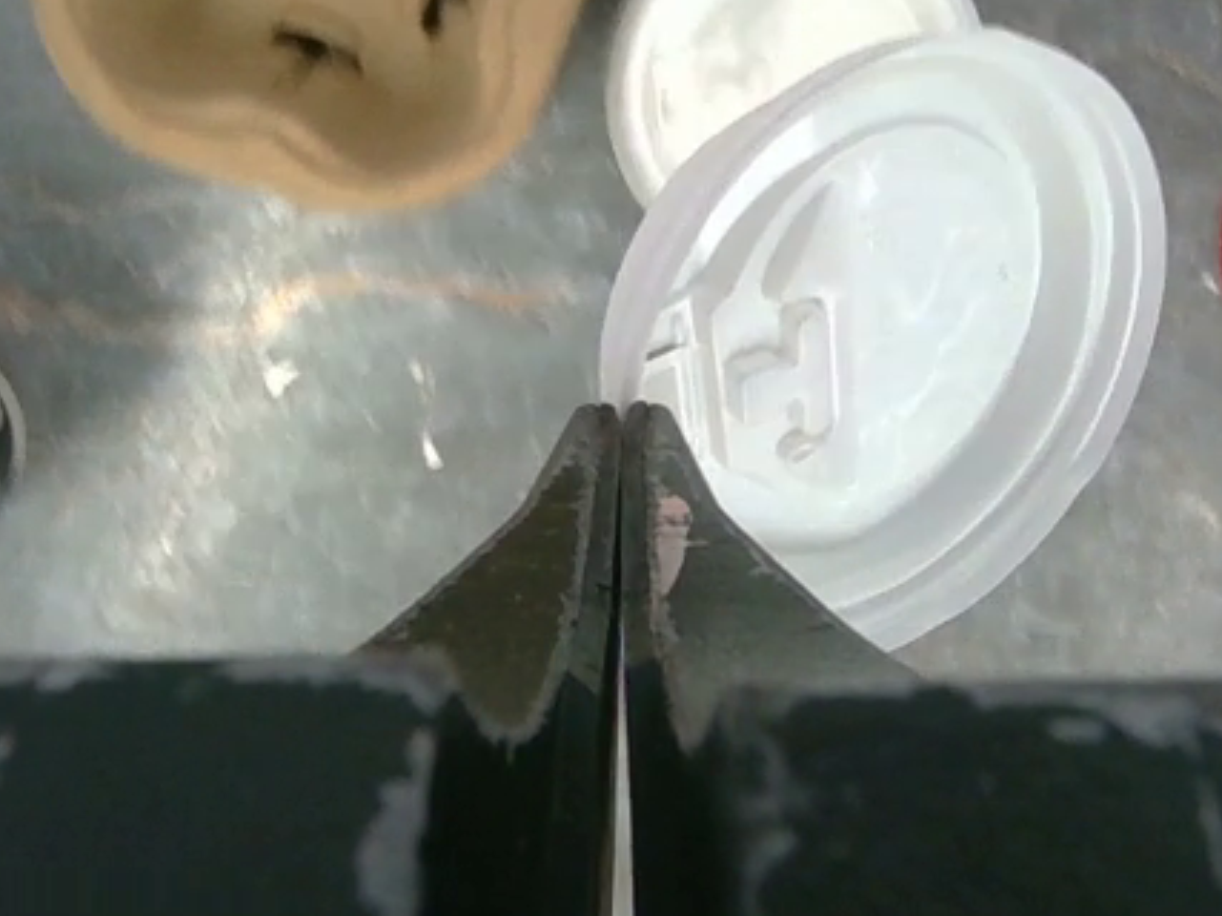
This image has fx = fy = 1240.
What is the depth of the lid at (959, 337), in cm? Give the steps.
Physical size ≈ 6.2 cm
Edge pixels: (736, 126), (1098, 468)
Size in pixels = √((1098 - 736)² + (468 - 126)²) = 498 px
Distance from the camera = focal length × physical size / size in pixels = 1240 × 6.2 / 498 = 15.4 cm
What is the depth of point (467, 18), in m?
0.27
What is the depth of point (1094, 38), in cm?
34.8
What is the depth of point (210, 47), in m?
0.28
